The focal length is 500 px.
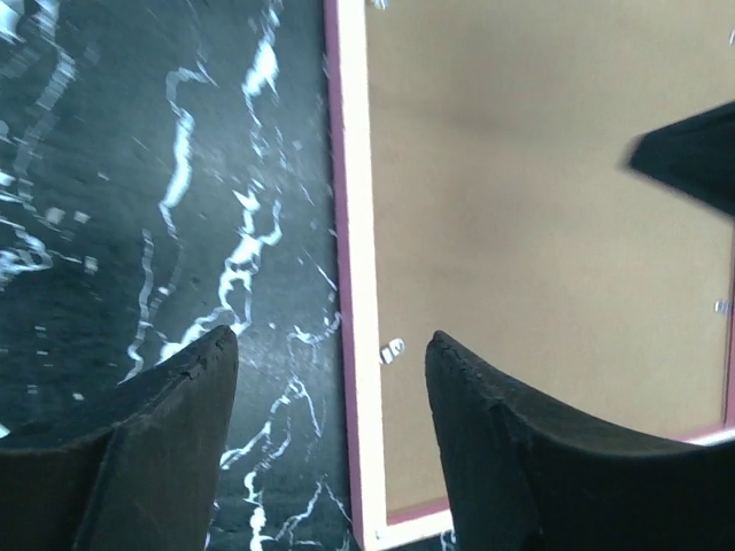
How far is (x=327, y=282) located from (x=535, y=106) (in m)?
0.176

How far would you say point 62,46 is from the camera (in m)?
0.223

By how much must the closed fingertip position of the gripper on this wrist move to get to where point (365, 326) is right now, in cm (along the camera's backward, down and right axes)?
(-13.3, 1.0, 1.0)

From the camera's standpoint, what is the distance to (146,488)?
79mm

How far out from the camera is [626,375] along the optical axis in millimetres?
373

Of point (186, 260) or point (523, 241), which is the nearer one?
point (186, 260)

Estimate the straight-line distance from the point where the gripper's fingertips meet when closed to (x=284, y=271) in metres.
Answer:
0.134

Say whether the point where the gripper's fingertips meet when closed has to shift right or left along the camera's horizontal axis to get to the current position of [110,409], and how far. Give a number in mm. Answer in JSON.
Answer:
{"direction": "left", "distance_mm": 33}

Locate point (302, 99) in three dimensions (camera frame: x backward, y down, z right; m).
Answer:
(-0.269, -0.096, -0.036)

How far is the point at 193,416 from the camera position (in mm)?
105

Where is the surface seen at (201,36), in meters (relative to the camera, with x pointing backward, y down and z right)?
(-0.246, -0.121, -0.084)

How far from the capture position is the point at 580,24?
32.8cm

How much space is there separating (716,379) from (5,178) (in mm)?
510

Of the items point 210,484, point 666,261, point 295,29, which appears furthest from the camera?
point 666,261

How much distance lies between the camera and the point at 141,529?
7.7 centimetres

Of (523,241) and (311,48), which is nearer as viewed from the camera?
(311,48)

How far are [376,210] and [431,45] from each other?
0.103 metres

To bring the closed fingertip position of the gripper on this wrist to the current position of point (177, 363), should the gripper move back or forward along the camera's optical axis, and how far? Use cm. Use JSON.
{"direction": "back", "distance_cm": 4.0}

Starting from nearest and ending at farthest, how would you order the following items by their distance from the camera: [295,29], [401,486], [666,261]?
[295,29], [401,486], [666,261]

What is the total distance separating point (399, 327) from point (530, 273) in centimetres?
9.9

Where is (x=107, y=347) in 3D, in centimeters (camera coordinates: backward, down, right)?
(-24.5, 3.7, -13.3)

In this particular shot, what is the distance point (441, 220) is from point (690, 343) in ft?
0.805

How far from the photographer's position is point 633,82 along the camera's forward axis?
351 mm

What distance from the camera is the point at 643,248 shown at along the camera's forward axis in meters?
0.368

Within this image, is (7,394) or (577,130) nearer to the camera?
(7,394)

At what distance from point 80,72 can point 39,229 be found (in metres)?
0.077

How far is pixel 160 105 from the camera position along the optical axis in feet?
0.794
